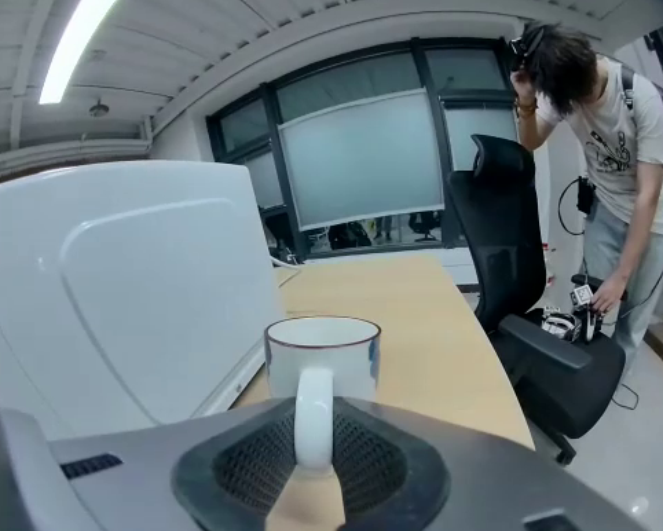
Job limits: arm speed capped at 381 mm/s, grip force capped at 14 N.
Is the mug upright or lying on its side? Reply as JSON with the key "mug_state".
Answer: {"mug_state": "upright"}
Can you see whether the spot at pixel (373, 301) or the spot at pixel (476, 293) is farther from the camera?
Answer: The spot at pixel (476, 293).
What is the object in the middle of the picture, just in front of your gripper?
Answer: It is a white mug with a dark rim, its handle facing you.
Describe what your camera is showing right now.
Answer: A white mug stands by a light wooden table next to a large white panel, with a person leaning over a black office chair on the right and windows with pale blinds behind.
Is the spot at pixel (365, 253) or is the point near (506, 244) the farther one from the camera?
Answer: The spot at pixel (365, 253).
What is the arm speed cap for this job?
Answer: 381 mm/s
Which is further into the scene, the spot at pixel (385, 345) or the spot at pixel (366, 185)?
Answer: The spot at pixel (366, 185).
